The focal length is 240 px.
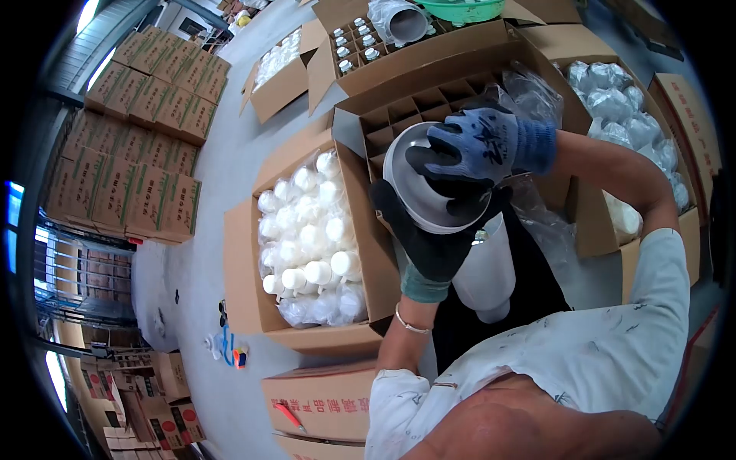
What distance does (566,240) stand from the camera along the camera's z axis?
578 millimetres

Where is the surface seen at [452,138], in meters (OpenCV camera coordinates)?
(0.077, -0.082, 0.194)

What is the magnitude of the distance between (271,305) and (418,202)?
941 millimetres

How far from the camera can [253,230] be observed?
1.017m

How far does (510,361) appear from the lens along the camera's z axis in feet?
0.809

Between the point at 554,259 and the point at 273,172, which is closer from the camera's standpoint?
the point at 554,259

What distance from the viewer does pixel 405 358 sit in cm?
31.6

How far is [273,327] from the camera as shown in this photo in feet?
2.990

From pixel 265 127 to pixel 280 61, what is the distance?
0.570m

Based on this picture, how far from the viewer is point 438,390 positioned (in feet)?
0.853

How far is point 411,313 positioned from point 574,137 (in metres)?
0.298

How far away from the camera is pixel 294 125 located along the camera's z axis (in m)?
1.463

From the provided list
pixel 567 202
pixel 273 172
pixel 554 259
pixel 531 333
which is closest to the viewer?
pixel 531 333

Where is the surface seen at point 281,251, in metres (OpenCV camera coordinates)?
(-0.355, 0.094, 0.910)

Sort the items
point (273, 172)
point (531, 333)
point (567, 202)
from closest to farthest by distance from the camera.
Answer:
point (531, 333)
point (567, 202)
point (273, 172)

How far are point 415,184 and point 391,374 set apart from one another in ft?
0.923

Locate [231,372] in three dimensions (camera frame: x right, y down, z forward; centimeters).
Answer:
(-114.3, 120.3, 144.8)

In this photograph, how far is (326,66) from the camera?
0.795m

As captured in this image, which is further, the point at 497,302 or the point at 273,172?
the point at 273,172

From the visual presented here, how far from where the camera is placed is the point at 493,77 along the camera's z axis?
692 millimetres

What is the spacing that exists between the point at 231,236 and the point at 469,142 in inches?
46.49

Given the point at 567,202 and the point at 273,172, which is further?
the point at 273,172

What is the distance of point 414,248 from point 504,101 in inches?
23.96
